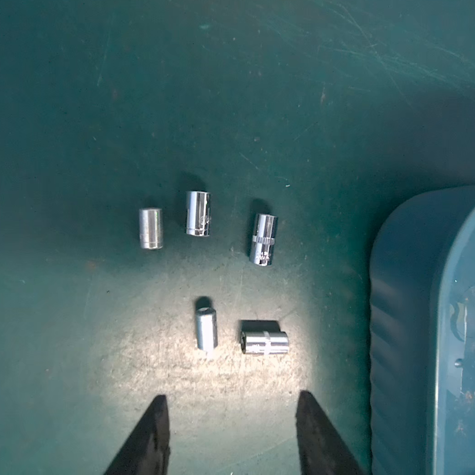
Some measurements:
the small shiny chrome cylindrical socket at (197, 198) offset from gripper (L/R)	Left: 2 centimeters.
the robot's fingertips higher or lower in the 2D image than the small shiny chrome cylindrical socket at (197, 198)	Lower.
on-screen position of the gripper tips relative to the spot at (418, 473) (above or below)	Above.
